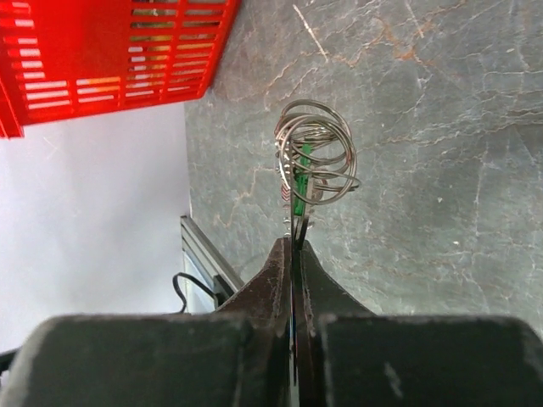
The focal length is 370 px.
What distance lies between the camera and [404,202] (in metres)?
0.23

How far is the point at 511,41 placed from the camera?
157mm

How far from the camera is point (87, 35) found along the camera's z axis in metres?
0.34

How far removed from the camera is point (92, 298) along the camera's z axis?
2.403ft

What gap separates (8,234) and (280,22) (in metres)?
0.57

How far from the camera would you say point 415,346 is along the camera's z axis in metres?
0.03

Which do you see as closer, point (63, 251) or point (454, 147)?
point (454, 147)

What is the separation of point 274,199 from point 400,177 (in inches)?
7.08

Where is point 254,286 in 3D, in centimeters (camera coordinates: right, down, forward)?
(-0.4, 2.1, 9.5)

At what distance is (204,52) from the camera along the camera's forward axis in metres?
0.43

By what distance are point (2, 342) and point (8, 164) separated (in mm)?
327

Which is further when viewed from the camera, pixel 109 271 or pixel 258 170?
pixel 109 271

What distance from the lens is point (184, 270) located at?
0.81 m

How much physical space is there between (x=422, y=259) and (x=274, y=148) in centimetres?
19.6

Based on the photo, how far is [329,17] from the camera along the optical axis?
0.870 feet

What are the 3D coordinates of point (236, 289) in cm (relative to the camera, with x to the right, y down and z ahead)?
(-5.0, 12.5, 53.5)

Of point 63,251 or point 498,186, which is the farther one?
point 63,251
